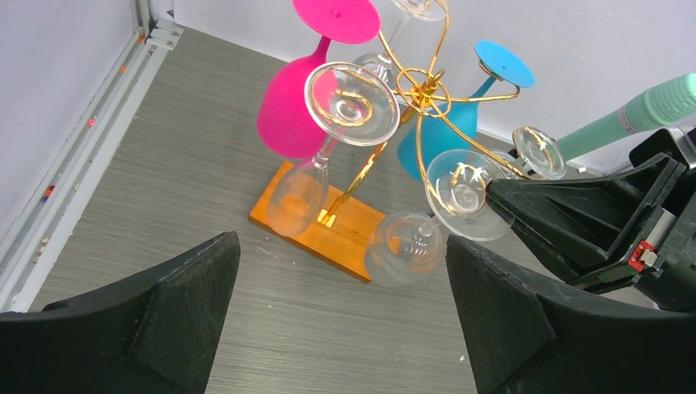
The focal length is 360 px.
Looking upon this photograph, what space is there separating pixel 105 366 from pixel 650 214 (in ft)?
0.876

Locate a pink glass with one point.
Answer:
[286, 114]

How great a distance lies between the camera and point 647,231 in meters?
0.203

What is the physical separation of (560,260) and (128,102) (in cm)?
63.3

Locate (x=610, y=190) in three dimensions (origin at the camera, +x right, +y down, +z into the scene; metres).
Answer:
(0.176, -0.005, 0.236)

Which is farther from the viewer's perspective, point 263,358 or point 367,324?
point 367,324

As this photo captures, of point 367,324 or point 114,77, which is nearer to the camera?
point 367,324

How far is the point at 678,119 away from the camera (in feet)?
1.203

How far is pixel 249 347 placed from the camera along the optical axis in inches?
18.25

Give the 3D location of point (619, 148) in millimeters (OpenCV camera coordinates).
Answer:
(685, -126, 885)

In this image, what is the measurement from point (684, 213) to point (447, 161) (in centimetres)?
13.9

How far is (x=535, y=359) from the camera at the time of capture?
0.262 ft

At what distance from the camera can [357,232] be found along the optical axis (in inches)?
22.70

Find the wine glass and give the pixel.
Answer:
[400, 251]

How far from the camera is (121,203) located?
48.9 centimetres

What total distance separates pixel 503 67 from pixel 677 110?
0.179m

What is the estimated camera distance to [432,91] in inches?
12.19

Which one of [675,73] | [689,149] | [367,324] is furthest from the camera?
[675,73]

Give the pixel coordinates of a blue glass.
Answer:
(435, 135)

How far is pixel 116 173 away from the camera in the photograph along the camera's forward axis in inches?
19.89
